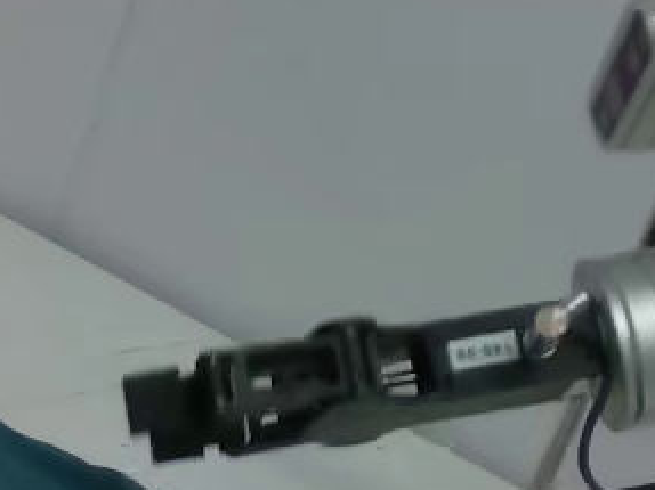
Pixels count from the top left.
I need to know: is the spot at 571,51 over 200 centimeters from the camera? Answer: no
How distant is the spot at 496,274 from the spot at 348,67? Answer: Around 16.3 centimeters.
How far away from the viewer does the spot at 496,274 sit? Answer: Roughly 85.8 centimeters from the viewpoint.
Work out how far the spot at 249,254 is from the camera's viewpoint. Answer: Estimated at 91.8 centimeters.
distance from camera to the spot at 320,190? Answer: 89.9 centimeters from the camera.
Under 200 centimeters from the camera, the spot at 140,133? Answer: yes
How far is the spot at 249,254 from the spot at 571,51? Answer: It's about 24.1 centimeters.
